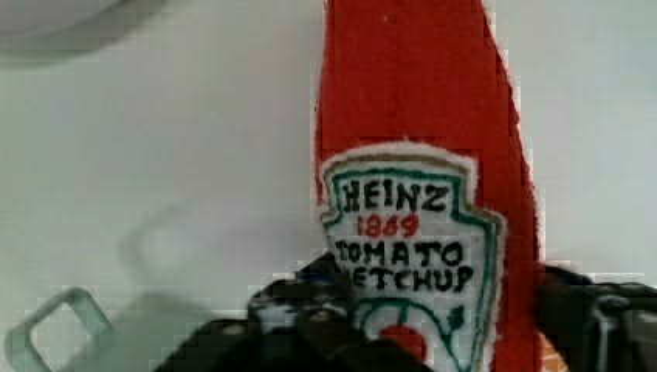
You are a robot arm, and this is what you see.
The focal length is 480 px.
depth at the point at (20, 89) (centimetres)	21.8
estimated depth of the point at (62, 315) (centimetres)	21.5
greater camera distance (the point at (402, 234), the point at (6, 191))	point at (6, 191)
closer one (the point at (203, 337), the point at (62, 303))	point at (203, 337)
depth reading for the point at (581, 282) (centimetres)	13.7
